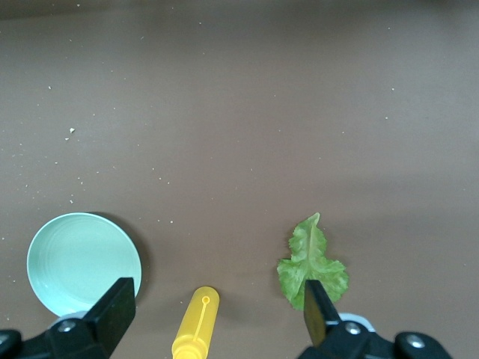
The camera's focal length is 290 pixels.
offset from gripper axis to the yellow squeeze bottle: 48 millimetres left, then 165 millimetres down
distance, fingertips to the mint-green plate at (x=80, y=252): 438 millimetres
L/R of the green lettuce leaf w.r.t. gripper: right
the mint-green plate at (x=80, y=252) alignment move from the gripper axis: 268 millimetres left, then 104 millimetres down
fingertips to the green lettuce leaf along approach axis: 308 millimetres
